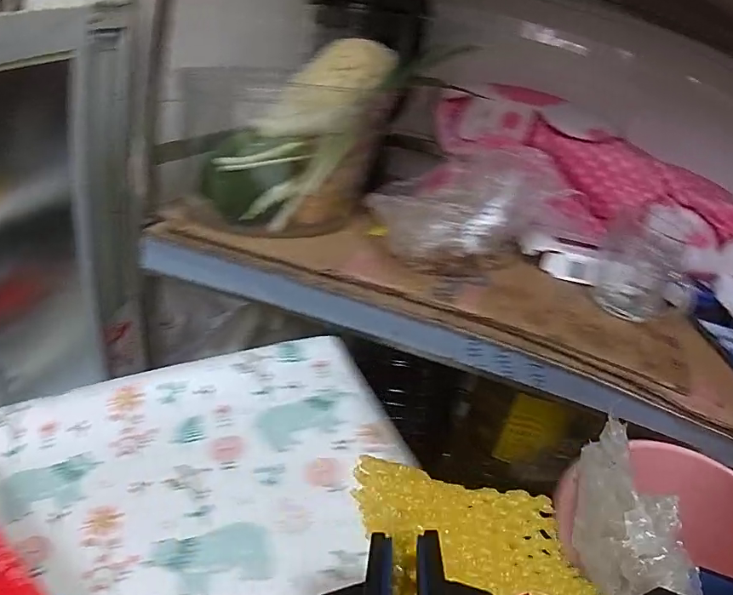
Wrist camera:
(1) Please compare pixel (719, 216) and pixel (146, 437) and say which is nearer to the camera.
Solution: Pixel (146, 437).
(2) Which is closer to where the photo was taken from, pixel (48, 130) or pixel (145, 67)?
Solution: Pixel (145, 67).
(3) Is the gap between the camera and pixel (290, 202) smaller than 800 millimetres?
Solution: Yep.
